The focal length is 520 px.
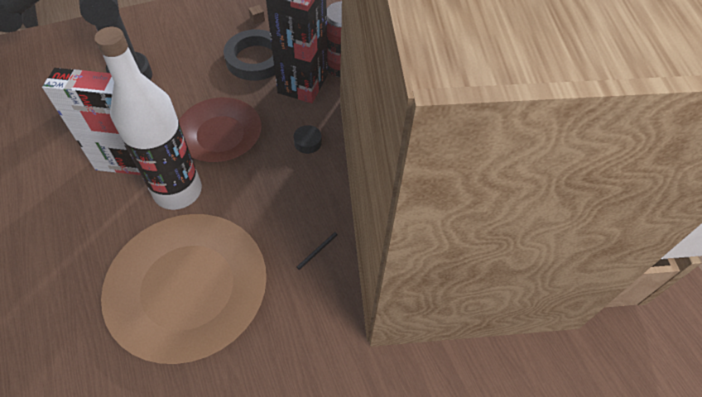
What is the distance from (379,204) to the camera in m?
0.483

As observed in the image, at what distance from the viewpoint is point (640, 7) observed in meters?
0.370

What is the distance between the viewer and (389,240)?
18.05 inches

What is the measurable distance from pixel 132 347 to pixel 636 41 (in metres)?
0.647

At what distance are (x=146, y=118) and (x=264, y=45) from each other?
42.2cm

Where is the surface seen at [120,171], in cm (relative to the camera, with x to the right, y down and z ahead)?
(-36.9, -4.3, 83.9)

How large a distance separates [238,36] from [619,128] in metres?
0.797

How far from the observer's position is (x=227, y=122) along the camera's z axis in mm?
902

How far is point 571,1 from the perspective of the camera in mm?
372

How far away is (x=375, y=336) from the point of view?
666 millimetres

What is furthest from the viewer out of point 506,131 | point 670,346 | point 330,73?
point 330,73

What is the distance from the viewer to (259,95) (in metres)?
0.944

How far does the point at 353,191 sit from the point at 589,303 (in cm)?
34.0

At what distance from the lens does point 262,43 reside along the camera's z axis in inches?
39.71

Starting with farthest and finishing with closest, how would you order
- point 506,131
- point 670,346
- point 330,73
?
point 330,73 > point 670,346 > point 506,131

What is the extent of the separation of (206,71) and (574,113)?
0.782 meters

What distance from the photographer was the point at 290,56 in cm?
86.1

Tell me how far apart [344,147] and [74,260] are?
1.462 ft

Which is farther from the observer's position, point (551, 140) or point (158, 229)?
point (158, 229)

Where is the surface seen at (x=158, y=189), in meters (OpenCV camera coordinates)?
(-0.280, -0.013, 0.764)

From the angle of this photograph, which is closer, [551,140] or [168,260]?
[551,140]

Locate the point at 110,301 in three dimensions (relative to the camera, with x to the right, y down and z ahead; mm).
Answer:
(-326, 140, 711)

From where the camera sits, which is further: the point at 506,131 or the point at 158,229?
the point at 158,229
